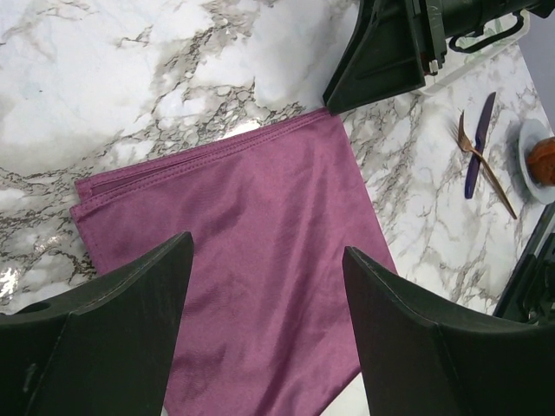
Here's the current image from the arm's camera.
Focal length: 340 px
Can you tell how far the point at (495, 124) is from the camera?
0.54 m
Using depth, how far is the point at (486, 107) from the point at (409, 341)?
0.57 m
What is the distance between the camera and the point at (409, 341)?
0.08 m
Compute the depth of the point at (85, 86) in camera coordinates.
0.23 m
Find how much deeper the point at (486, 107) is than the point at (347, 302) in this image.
0.20 m
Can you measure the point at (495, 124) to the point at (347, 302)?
0.42 m
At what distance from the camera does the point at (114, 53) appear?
0.24 m
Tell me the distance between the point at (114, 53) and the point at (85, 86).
0.03 m
